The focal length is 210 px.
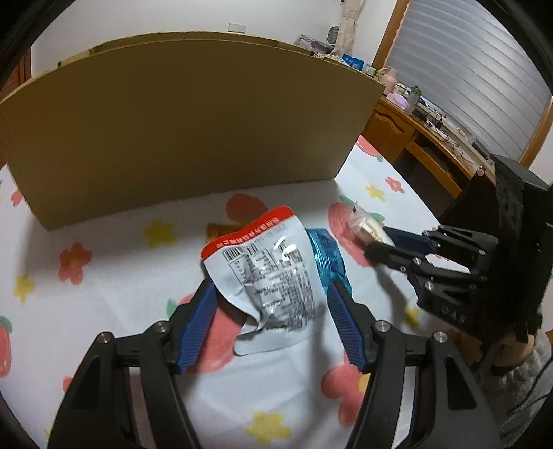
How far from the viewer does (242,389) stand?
3.64 inches

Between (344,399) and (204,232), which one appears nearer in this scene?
(344,399)

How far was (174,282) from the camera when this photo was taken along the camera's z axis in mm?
121

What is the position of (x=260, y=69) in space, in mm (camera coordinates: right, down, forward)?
(-8, -91, 97)

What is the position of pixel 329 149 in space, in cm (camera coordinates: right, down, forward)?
(5.1, -7.5, 18.4)

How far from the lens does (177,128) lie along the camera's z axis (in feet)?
0.354

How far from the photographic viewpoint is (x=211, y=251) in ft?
0.408

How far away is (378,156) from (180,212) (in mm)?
323

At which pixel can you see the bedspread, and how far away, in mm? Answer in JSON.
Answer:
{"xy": [104, 276], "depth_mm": 105}

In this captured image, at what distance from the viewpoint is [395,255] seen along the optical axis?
5.98 inches

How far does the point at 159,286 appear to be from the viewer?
0.380 ft

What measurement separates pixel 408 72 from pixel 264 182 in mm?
1909

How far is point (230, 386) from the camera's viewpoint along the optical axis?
92 millimetres

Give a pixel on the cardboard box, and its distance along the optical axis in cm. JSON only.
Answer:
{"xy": [187, 128], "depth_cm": 11.1}

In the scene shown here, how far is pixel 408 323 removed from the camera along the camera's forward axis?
0.142m

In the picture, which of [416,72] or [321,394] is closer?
[321,394]

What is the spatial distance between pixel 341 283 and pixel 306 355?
51 mm

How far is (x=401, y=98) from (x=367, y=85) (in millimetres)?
1409

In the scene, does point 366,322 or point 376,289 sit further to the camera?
point 376,289
